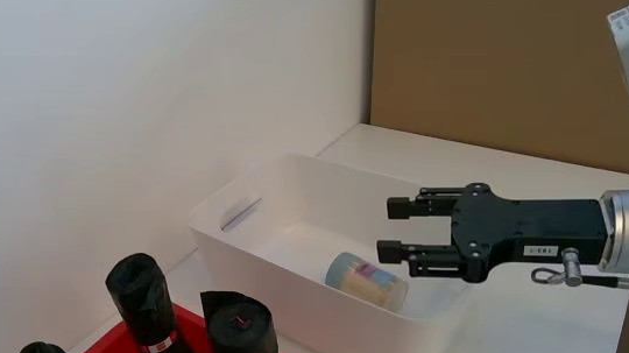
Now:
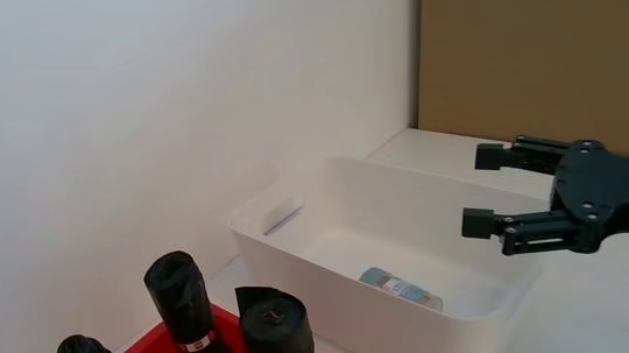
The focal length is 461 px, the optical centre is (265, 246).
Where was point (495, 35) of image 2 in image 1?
[445, 38]
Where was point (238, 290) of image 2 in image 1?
[203, 294]
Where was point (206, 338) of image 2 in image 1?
[169, 339]
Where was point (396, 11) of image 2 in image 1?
[352, 8]
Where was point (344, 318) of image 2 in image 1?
[303, 316]
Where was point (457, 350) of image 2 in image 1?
[410, 347]
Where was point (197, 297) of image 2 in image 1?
[160, 300]
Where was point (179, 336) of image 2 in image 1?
[142, 338]
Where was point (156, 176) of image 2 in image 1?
[113, 172]
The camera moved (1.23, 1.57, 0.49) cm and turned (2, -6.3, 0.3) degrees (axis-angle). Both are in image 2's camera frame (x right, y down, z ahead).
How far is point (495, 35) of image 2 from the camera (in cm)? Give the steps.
Match in image 1: (445, 38)
Lens distortion: small
Corrected for the turn = (445, 38) rotated by (-2, 6.3, -0.3) degrees = (502, 46)
Parallax in y = 46 - 35 = 11 px
Pixels from centre = 46 - 246 = -200 px
Depth = (focal length * move down - pixels from centre * move ahead) / parallax = (461 * 1.57 - (-200) * 0.49) / 11 = (723.77 - (-98)) / 11 = 821.77 / 11 = 74.7 cm
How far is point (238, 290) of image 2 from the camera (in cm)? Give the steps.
Match in image 1: (203, 294)
Lens distortion: small
Corrected for the turn = (203, 294) rotated by (-2, 6.3, -0.3) degrees = (254, 310)
Parallax in y = 310 - 290 = 20 px
Pixels from centre = 310 - 246 = 64 px
Depth = (focal length * move down - pixels from centre * move ahead) / parallax = (461 * 1.57 - 64 * 0.49) / 20 = (723.77 - 31.36) / 20 = 692.41 / 20 = 34.6 cm
